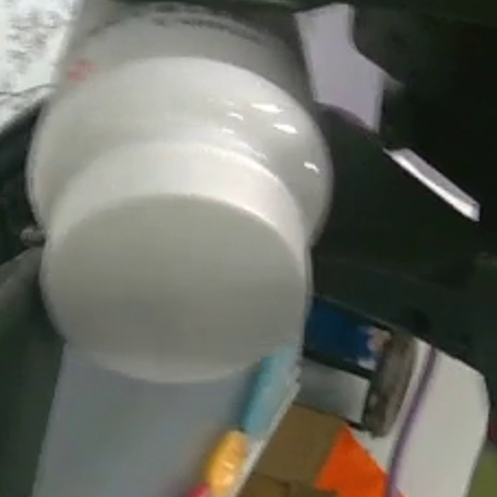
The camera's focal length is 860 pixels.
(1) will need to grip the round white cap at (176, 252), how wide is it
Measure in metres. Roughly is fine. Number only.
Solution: 0.04
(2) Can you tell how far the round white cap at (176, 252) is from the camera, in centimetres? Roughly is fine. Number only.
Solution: 12
